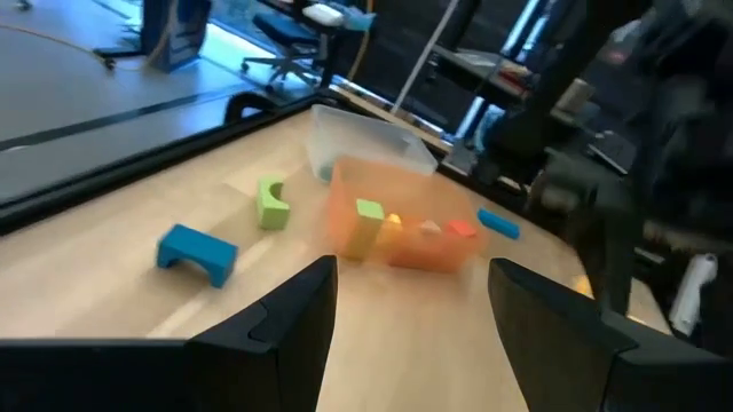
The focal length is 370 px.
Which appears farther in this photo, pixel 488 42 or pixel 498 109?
pixel 488 42

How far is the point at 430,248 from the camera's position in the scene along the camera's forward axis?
0.43 meters

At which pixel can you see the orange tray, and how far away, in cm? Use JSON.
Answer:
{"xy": [394, 223], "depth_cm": 40.7}

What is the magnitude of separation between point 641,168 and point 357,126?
1.464ft

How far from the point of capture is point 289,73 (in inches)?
137.06

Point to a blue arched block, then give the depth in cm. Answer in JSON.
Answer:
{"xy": [197, 252], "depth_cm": 32.0}

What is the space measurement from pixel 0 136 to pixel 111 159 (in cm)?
41.1

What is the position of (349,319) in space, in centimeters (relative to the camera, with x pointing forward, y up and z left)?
(36.0, -10.7, 2.0)

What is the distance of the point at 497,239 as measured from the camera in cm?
59.5

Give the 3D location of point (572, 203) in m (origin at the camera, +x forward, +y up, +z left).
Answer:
(0.246, 0.005, -0.135)

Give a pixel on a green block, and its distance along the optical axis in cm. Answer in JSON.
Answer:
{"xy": [272, 203], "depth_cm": 41.0}

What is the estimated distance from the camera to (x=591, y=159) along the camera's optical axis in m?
0.99

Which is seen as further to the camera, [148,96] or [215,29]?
[215,29]

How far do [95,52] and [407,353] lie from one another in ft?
10.12

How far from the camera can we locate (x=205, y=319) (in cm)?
30.5

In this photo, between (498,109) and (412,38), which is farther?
(412,38)

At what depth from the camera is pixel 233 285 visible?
342 mm

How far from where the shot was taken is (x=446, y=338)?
387mm

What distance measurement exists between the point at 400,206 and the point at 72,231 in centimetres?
36.1

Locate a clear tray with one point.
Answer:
(361, 136)

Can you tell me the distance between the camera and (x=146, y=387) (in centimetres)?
3.6
